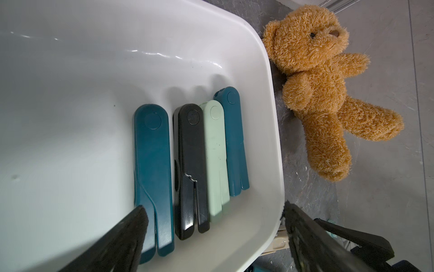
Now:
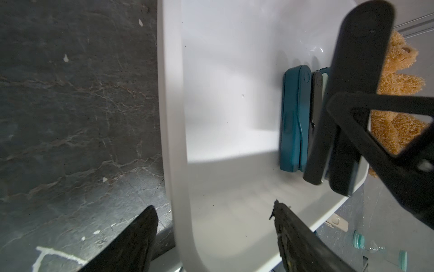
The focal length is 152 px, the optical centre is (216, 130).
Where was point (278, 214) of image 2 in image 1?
on the gripper
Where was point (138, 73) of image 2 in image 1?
out of view
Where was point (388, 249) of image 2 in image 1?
[366, 225]
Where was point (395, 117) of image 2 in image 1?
[340, 107]
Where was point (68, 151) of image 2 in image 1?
out of view
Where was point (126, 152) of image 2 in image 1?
out of view
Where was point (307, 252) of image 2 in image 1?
on the gripper
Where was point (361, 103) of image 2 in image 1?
moved
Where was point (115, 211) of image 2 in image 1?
out of view
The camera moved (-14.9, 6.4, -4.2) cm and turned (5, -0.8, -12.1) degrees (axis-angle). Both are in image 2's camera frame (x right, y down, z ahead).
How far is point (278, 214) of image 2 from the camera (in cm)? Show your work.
In image 1: it moves with the camera, so can't triangulate
Depth: about 8.5 cm
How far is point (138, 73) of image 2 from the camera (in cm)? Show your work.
In image 1: out of view, so can't triangulate
Depth: about 12.0 cm
